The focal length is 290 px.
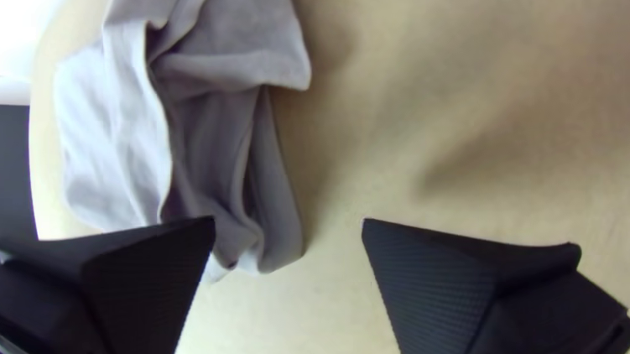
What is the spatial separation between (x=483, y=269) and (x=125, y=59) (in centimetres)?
16.2

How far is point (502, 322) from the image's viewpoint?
0.143 feet

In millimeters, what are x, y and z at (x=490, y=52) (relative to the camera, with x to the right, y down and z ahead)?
(83, -55, 107)

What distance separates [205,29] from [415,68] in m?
0.106

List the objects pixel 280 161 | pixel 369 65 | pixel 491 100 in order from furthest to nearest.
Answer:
pixel 280 161 > pixel 369 65 > pixel 491 100

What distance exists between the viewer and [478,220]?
118mm

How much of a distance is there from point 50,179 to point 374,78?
542mm

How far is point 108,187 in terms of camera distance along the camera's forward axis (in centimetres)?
18.8

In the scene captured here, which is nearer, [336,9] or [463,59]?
[463,59]

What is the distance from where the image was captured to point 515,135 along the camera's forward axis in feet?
0.352

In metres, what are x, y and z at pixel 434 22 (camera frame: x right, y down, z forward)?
(0.059, -0.072, 0.115)

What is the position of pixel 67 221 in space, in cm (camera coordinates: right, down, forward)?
(-37.6, 8.0, 31.9)

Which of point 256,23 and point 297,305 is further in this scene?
point 297,305

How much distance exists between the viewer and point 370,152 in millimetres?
136

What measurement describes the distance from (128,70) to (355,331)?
0.186 meters

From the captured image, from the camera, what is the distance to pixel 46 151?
1.158ft

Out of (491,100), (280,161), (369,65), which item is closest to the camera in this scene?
(491,100)

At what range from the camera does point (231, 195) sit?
0.452 feet

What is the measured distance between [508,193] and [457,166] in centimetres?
2.9

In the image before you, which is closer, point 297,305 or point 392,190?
point 392,190

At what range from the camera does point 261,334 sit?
0.576ft

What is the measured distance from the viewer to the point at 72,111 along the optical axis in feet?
0.640

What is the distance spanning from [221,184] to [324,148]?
0.055 metres
